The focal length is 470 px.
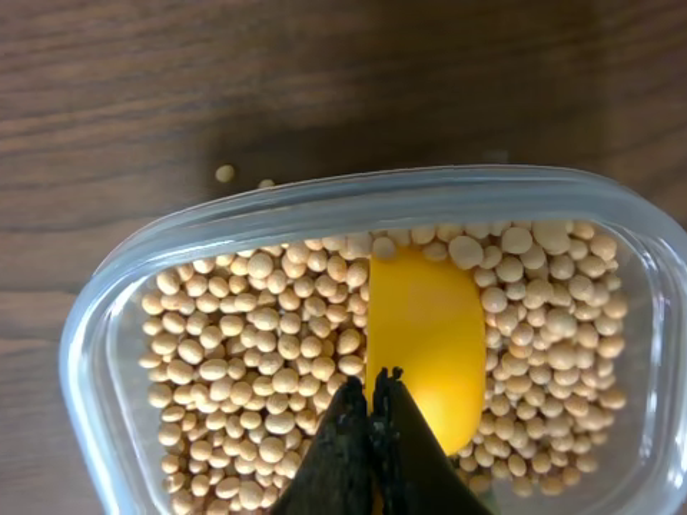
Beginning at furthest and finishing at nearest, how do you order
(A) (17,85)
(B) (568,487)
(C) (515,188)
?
(A) (17,85), (B) (568,487), (C) (515,188)

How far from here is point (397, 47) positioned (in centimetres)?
15.9

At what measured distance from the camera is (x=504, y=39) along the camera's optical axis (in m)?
0.157

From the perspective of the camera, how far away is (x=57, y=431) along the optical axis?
20.6cm

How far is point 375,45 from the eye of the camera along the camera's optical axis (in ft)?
0.519

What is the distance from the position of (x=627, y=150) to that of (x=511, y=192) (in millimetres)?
95

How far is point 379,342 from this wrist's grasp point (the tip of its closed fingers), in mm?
23

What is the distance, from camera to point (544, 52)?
0.158 m

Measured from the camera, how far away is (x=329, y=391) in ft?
0.436

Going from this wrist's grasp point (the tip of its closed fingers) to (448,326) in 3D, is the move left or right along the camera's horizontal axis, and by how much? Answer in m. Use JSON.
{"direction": "right", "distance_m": 0.024}

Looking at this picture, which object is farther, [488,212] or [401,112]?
[401,112]

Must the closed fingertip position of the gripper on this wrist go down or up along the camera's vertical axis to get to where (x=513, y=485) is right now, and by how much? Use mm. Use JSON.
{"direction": "down", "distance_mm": 38}

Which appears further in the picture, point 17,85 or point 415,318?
point 17,85

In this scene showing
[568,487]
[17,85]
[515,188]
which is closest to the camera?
[515,188]

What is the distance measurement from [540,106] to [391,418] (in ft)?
0.441

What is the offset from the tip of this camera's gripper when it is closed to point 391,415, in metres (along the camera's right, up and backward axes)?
(0.005, 0.008, 0.017)

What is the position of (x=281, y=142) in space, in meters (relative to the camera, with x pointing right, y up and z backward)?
(-0.022, 0.042, -0.168)

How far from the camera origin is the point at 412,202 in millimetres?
106

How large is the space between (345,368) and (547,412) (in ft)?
0.204

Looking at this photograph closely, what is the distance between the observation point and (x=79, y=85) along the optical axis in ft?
0.533

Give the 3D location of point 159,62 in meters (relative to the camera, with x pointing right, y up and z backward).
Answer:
(-0.063, 0.067, -0.160)

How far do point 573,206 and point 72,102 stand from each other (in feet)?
0.542

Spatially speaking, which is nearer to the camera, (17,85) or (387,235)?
(387,235)

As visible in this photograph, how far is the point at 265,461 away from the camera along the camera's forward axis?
13.9cm

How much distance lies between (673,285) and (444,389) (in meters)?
0.061

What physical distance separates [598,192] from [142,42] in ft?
0.491

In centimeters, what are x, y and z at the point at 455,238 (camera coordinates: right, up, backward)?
(2.9, 0.5, -12.0)
